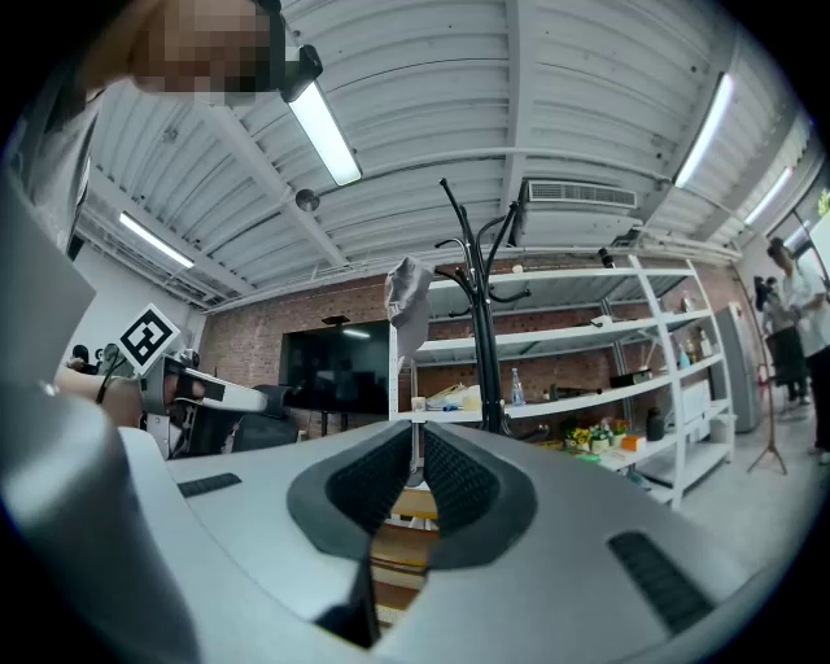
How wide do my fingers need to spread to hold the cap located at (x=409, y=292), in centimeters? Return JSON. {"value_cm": 10.7}
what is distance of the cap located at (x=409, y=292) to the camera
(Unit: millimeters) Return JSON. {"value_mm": 476}
